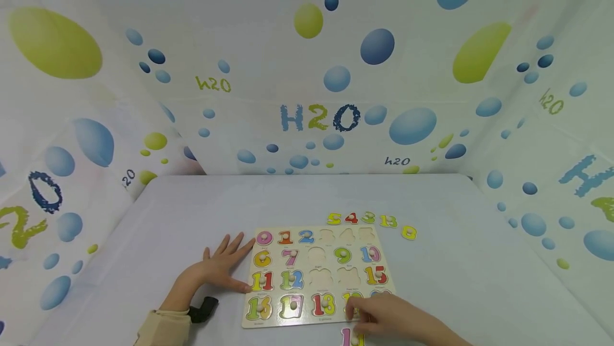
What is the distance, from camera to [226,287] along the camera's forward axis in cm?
42.3

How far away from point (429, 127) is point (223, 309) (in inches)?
26.25

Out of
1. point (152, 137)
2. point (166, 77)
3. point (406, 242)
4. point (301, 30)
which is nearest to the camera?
point (301, 30)

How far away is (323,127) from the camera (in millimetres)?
601

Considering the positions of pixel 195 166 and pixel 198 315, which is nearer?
pixel 198 315

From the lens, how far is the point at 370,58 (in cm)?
47.1

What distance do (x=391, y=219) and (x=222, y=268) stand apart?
41.8 centimetres

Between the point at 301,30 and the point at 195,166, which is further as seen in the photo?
the point at 195,166

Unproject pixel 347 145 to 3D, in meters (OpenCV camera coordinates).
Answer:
(0.095, -0.086, 0.654)

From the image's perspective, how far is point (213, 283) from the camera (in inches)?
16.09

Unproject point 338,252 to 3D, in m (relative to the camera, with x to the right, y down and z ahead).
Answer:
(0.056, 0.202, 0.518)

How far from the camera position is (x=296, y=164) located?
710 millimetres

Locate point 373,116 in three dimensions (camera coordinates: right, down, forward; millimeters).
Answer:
(152, -159, 586)

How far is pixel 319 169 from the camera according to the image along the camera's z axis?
0.728 m

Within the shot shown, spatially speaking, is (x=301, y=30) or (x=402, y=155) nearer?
(x=301, y=30)

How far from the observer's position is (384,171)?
752mm

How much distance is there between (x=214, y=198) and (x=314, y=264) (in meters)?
0.343

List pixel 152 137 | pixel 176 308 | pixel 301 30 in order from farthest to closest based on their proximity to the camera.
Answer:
pixel 152 137 → pixel 301 30 → pixel 176 308

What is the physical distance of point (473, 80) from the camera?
52.6 centimetres

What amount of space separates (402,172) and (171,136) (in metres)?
0.724

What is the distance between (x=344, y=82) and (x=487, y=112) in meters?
0.446

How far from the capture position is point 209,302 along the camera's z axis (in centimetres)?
41.4

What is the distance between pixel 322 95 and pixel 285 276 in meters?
0.493
